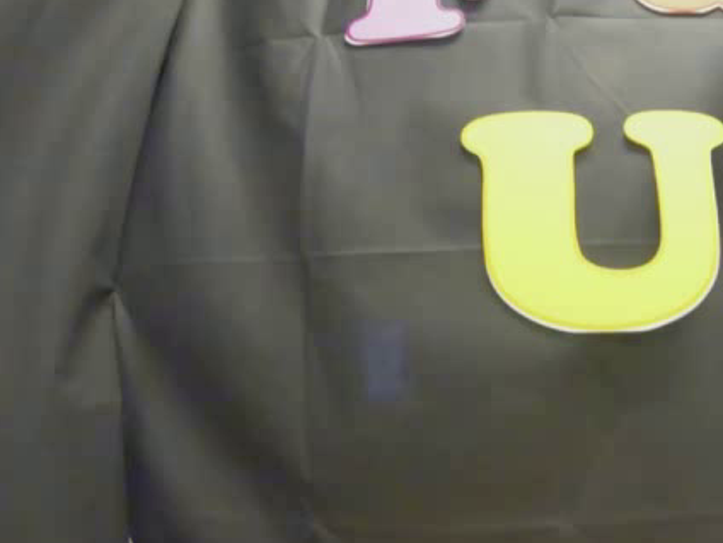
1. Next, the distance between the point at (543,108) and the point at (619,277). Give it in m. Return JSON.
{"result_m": 0.295}
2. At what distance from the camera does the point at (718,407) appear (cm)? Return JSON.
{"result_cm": 56.4}
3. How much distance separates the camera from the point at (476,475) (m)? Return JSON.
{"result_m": 0.645}
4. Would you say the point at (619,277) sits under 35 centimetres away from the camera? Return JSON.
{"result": false}
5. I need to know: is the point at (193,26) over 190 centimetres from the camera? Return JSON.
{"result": false}
